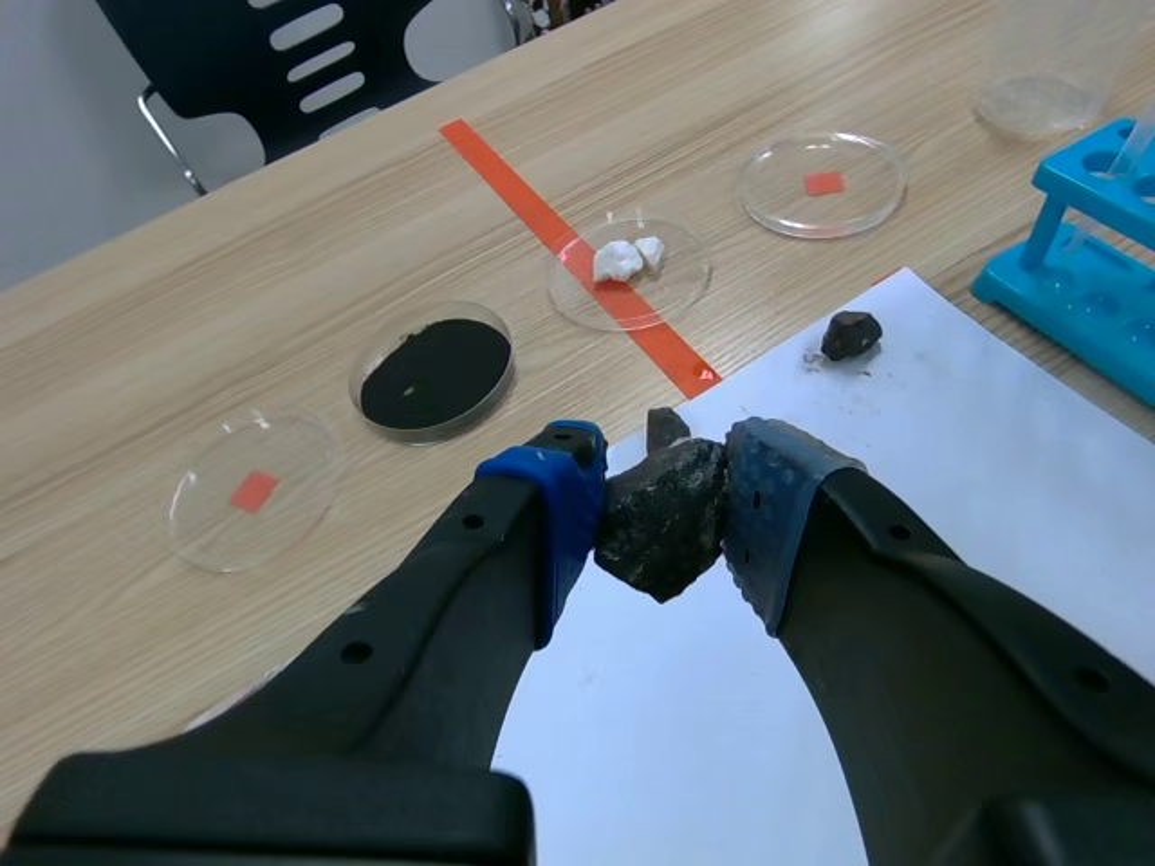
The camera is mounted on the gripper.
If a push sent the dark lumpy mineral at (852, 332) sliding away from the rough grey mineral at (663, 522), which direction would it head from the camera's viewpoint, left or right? right
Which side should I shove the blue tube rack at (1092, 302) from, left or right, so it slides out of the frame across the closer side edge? left
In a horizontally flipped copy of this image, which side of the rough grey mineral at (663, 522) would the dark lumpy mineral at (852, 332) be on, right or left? left
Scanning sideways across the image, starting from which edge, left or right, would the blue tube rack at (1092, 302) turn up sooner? right
